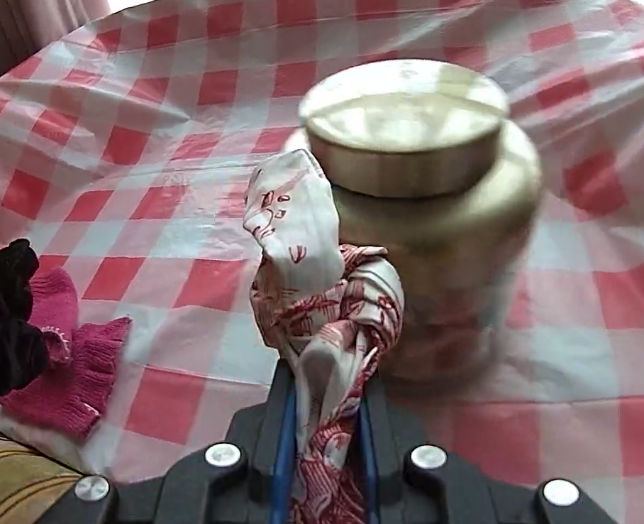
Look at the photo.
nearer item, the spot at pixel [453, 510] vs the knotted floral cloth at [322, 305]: The spot at pixel [453, 510].
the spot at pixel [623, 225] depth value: 30.1 cm.
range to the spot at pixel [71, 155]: 50.8 cm.
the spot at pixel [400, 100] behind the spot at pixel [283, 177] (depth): 5.4 cm.
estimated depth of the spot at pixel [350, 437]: 9.9 cm.
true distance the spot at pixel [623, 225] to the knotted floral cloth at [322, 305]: 31.9 cm.
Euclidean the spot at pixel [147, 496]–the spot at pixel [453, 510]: 5.6 cm.
